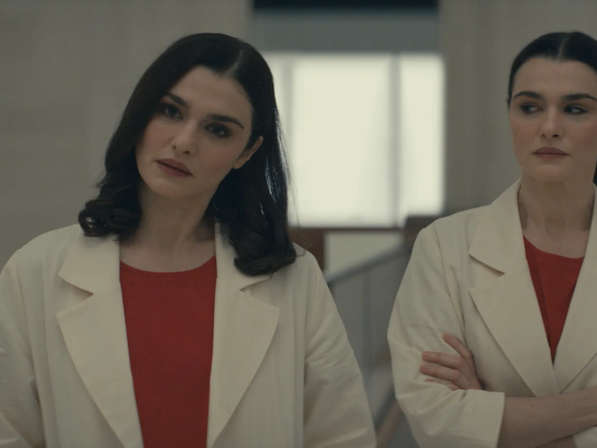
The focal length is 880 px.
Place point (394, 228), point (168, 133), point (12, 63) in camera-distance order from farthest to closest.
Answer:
1. point (394, 228)
2. point (12, 63)
3. point (168, 133)

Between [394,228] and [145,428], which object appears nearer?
[145,428]

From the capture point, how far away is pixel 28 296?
202 cm

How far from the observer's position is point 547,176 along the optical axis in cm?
215

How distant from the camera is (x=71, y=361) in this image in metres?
2.00

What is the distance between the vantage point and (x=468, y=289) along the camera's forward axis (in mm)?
2312

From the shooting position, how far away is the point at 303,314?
2.15 meters

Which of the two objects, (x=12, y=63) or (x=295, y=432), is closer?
(x=295, y=432)

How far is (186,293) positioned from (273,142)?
17.2 inches

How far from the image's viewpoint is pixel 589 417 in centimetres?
218

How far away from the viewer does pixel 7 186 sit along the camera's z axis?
176 inches

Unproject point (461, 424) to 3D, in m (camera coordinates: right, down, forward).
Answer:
(0.41, 0.51, 2.21)

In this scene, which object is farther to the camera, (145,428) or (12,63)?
(12,63)

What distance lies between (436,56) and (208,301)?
8924 millimetres

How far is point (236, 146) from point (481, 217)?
2.49 ft

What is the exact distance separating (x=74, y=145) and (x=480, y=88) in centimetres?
214

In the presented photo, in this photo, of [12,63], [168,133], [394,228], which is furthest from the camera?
[394,228]

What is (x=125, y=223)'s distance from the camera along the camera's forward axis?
2114 mm

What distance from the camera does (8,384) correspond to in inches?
77.5

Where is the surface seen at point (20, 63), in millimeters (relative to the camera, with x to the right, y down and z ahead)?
(-1419, -821, 4552)

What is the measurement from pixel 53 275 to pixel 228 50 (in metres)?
0.66

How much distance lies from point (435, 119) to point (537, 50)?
27.0ft

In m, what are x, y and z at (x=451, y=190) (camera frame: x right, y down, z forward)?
(0.91, -0.20, 5.14)
